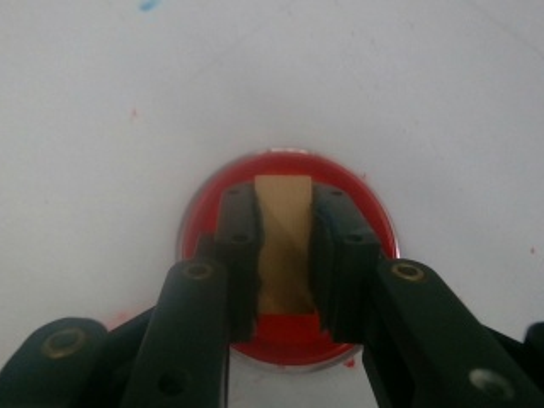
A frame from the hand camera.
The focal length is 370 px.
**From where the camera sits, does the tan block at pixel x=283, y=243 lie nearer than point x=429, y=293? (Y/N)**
N

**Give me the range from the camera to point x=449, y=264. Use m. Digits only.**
0.151

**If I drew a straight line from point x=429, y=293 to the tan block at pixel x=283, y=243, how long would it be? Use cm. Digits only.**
3.9

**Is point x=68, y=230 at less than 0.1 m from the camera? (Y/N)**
N

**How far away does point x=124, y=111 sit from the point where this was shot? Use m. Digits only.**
0.156

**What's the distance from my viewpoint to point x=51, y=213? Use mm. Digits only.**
141

